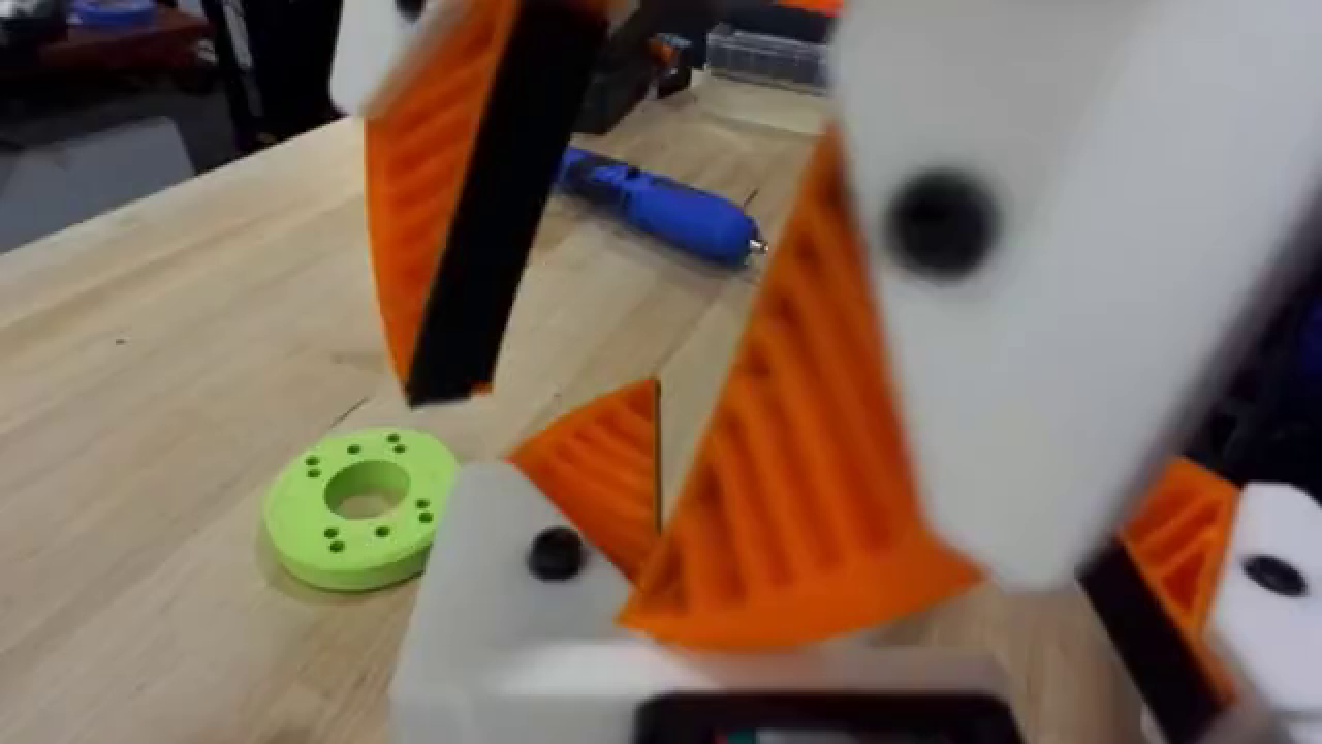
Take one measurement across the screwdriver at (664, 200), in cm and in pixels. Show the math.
Physical size ≈ 4.5 cm
Edges: (653, 235), (672, 180)
Size in the image = √((672 - 653)² + (235 - 180)²) = 58 px
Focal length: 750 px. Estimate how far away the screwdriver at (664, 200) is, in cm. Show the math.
Depth = focal length × physical size / size in the image = 750 × 4.5 / 58 = 58.2 cm
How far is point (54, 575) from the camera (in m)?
0.325
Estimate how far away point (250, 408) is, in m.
0.418
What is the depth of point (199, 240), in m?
0.556
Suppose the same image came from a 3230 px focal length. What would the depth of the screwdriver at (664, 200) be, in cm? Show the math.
Depth = focal length × physical size / size in the image = 3230 × 4.5 / 58 = 250.6 cm
